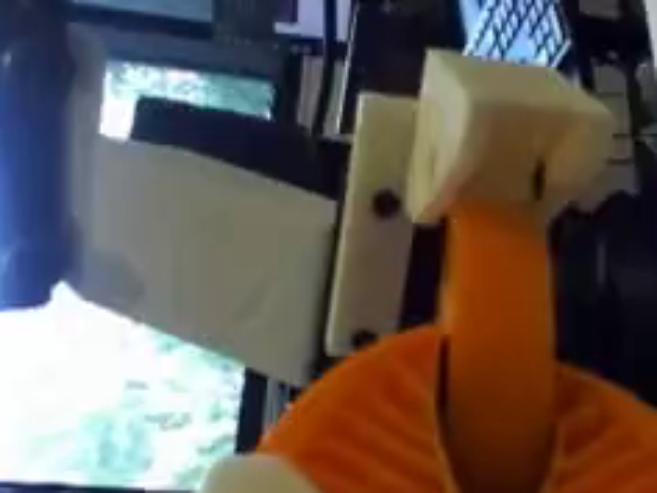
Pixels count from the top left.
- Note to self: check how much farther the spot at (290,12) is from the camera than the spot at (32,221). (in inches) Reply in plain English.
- Measured from the camera, the spot at (290,12) sits behind the spot at (32,221) by 60.8 inches.
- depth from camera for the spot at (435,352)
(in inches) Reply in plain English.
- The distance between the lens and the spot at (435,352) is 7.2 inches.
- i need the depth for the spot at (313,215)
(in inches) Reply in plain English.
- Seen from the camera, the spot at (313,215) lies at a depth of 11.7 inches.
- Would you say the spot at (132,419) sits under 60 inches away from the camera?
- no
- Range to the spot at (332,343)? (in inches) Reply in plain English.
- Looking through the camera, the spot at (332,343) is about 11.3 inches away.
